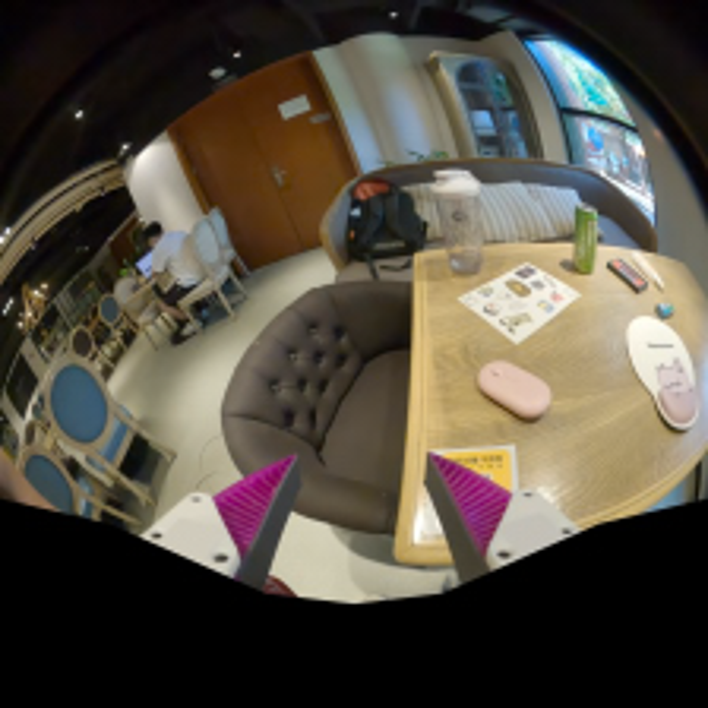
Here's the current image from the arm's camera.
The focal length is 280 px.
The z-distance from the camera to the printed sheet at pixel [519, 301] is 0.42 metres.
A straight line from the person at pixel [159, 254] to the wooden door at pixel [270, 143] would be 1.66 metres long.
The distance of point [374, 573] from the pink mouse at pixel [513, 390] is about 0.81 metres.
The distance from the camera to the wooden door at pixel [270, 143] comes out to 2.24 metres.
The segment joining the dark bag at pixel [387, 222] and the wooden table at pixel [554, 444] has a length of 1.18 metres.
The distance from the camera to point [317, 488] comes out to 0.40 metres.
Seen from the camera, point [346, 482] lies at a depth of 0.43 metres.
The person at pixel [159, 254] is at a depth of 1.86 metres.
